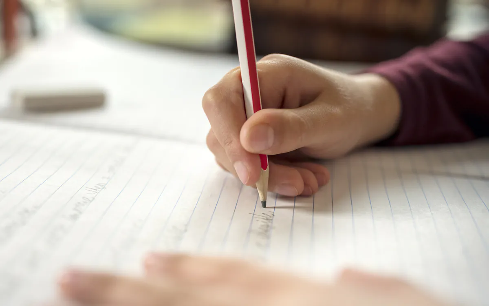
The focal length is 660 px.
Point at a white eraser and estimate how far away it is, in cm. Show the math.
Location: (58, 99)
Edge pixels: (12, 100), (104, 97)
Size in the image = √((104 − 12)² + (100 − 97)²) = 92 px
Real size ≈ 5.0 cm
Depth = focal length × real size ÷ size in the image = 660 × 5.0 ÷ 92 = 35.9 cm
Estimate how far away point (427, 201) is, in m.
0.260
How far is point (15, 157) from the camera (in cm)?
28.2
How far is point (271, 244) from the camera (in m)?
0.228
